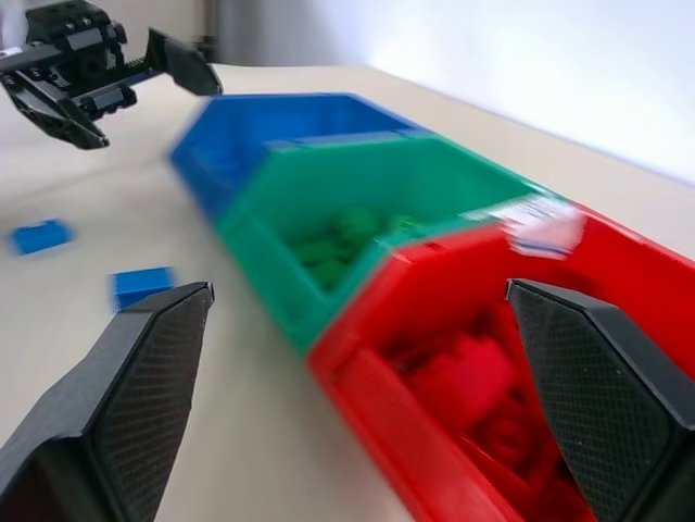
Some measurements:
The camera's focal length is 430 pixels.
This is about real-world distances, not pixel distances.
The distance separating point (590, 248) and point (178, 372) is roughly 240 mm.
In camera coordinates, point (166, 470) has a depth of 74 mm.
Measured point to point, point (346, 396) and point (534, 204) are 155 mm apart.
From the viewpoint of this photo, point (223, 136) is 357 mm away.
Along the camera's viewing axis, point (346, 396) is 182 mm out.
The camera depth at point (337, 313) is 193 mm.
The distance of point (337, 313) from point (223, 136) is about 228 mm.
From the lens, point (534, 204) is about 247 mm away.
